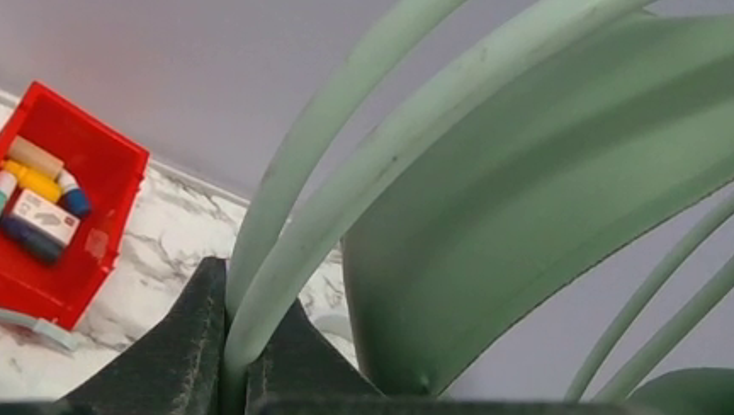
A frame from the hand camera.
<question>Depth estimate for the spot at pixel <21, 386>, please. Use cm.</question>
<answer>54.2 cm</answer>
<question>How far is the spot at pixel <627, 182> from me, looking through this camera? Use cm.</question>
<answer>9.6 cm</answer>
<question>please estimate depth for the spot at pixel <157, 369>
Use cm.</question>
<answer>8.6 cm</answer>
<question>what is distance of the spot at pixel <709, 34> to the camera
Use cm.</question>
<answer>10.1 cm</answer>
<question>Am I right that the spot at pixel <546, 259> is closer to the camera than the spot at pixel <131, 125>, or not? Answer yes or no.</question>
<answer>yes</answer>
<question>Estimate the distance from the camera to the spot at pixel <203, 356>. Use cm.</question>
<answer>9.1 cm</answer>
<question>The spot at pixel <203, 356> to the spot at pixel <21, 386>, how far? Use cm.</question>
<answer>52.7 cm</answer>
